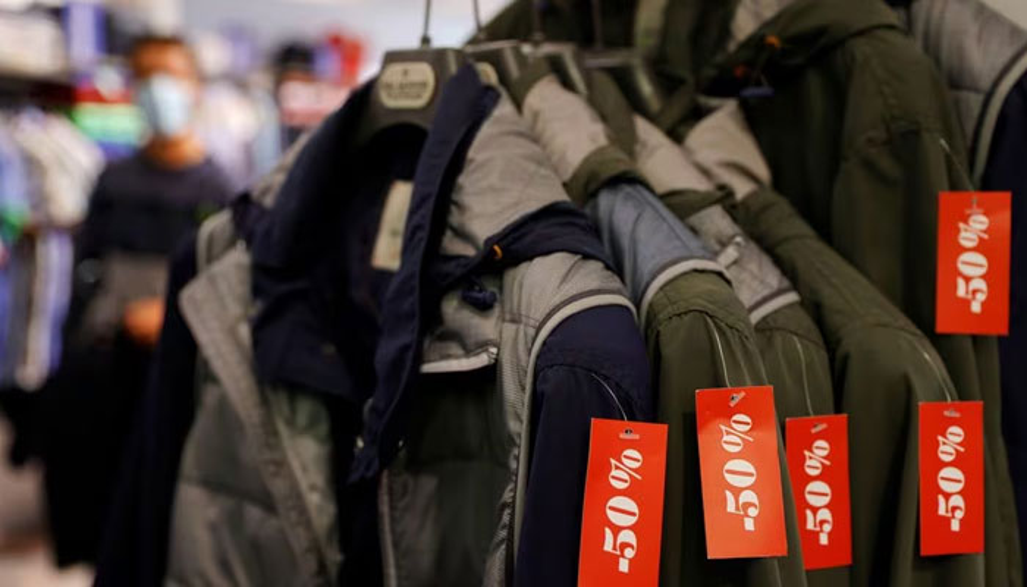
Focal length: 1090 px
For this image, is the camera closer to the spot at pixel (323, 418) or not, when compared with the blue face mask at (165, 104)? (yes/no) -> Yes.
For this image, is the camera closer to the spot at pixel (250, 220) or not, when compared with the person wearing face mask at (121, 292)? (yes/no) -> Yes.
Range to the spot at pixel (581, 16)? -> 168.3 cm.
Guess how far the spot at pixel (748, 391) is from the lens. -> 114.6 cm.
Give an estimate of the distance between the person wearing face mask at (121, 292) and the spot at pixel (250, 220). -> 100.2 cm.
